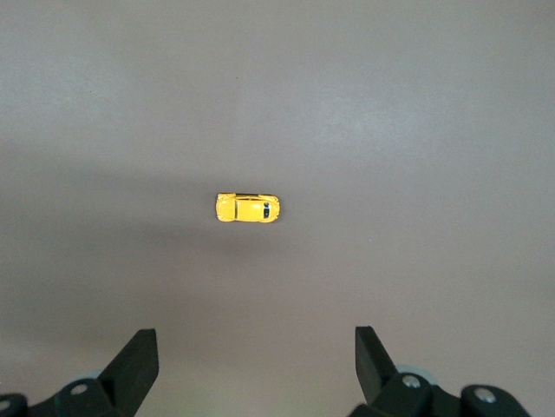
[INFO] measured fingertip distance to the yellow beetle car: 38.0 cm
